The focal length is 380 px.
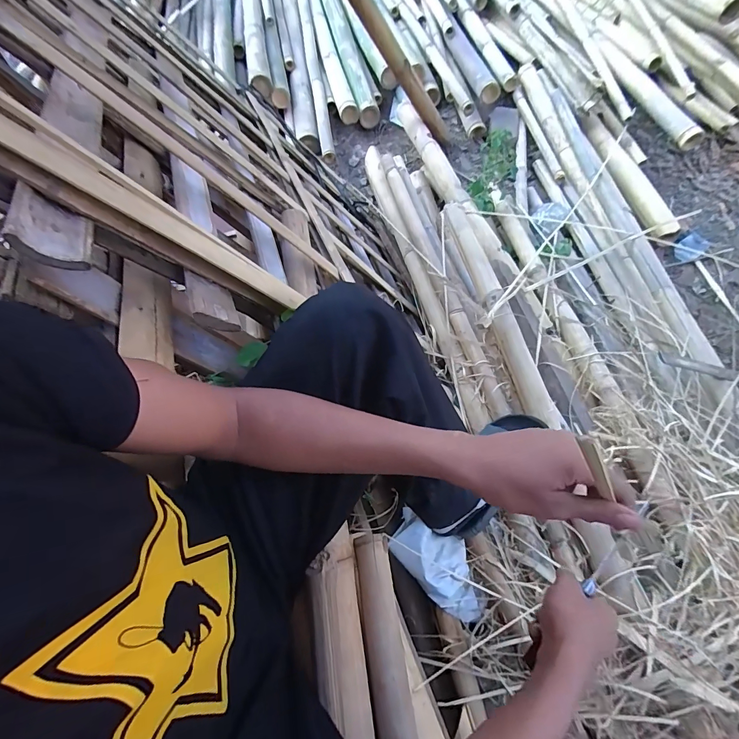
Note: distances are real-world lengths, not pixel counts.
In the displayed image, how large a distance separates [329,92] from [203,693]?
6.461 feet

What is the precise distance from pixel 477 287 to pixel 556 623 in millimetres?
685

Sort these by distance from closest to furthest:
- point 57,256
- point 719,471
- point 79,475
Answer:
point 79,475 < point 57,256 < point 719,471

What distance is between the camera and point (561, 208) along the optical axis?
4.092 feet

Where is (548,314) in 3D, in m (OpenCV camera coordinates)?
(0.437, -0.135, 0.915)

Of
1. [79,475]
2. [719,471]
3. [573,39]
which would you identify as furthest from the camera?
[573,39]

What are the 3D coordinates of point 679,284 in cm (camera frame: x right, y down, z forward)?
(102.1, -28.0, 123.5)

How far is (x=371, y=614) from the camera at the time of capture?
0.434 metres

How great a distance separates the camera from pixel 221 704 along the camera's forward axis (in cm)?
28.0

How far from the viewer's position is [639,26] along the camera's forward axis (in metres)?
1.655

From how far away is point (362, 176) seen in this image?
4.930 feet

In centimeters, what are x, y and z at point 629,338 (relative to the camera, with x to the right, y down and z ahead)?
(65.9, -7.7, 95.1)

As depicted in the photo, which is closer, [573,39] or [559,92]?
[559,92]

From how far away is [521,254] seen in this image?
113.3cm

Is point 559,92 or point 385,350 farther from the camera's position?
point 559,92

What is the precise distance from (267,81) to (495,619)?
184.4cm

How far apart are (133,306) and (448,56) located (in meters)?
2.047

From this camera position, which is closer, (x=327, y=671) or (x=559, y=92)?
(x=327, y=671)

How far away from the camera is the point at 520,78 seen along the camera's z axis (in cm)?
157.1

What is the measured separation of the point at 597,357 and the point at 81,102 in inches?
38.81

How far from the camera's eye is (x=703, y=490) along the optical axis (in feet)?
2.188

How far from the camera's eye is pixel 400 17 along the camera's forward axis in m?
1.874

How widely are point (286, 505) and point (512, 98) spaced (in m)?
1.833
